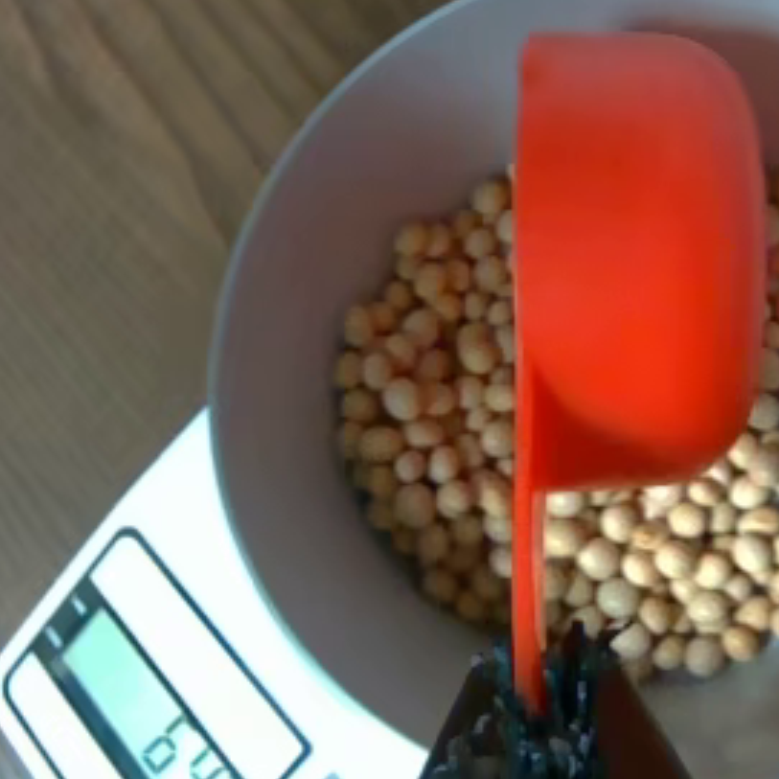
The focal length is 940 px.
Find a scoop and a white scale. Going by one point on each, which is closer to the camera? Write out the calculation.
Scoop: at (639, 176), depth ~ 10.8 cm
White scale: at (225, 777), depth ~ 19.8 cm
Compare the depths: 10.8 < 19.8
Closer: scoop
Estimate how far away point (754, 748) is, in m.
0.121
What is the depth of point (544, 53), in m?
0.120
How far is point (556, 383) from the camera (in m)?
0.106
